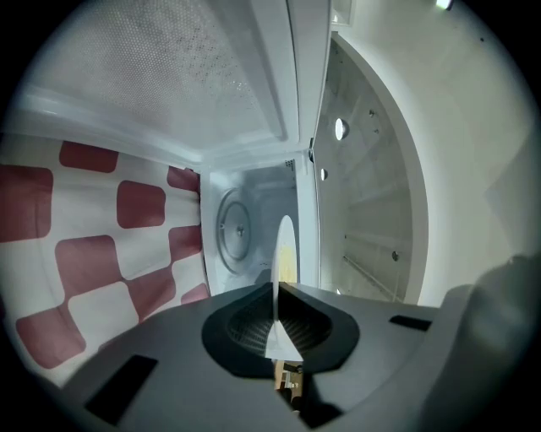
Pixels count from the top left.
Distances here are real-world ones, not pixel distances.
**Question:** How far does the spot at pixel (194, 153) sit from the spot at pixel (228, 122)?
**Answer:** 99 mm

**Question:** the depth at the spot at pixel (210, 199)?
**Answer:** 253 mm

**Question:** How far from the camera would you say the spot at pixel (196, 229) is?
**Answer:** 264 mm

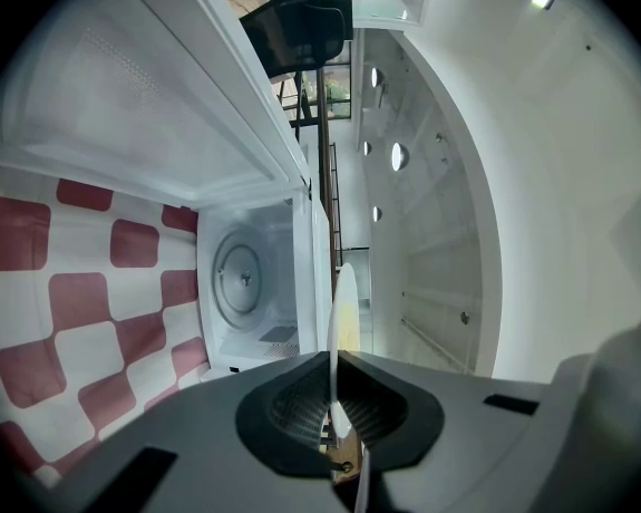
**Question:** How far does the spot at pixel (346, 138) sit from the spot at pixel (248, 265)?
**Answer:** 7708 mm

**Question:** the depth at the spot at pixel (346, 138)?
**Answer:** 6219 mm

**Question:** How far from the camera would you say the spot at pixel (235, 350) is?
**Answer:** 289 mm

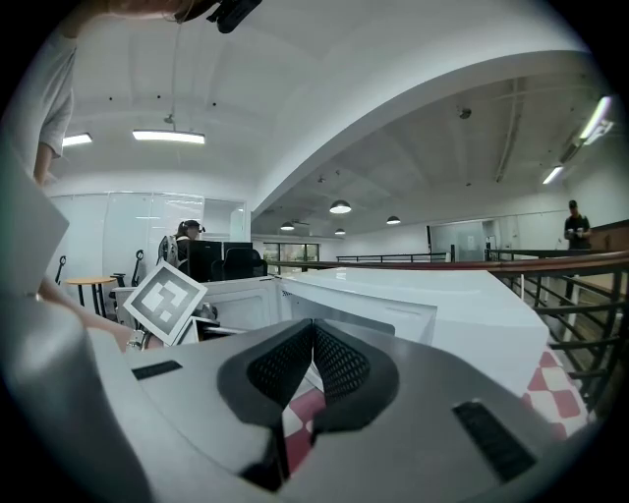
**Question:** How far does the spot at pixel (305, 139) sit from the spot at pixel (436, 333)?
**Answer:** 2065 mm

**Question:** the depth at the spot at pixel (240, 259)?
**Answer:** 1218 mm

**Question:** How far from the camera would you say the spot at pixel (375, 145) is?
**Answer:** 2784 mm

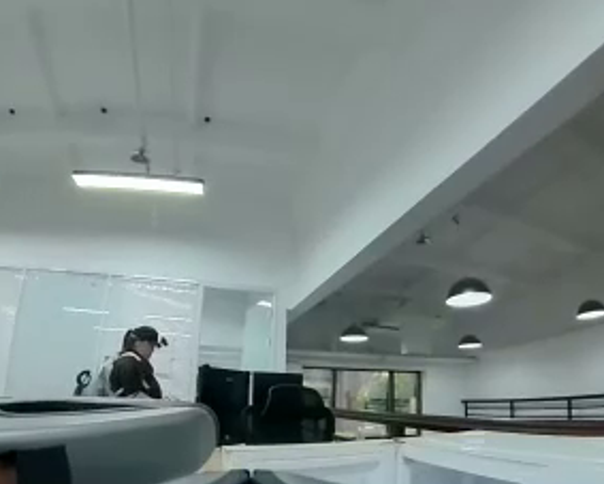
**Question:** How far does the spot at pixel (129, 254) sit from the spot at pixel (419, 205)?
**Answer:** 3244 mm

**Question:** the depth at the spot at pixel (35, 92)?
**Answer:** 2601 mm

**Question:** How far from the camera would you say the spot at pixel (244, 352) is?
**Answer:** 3659 mm

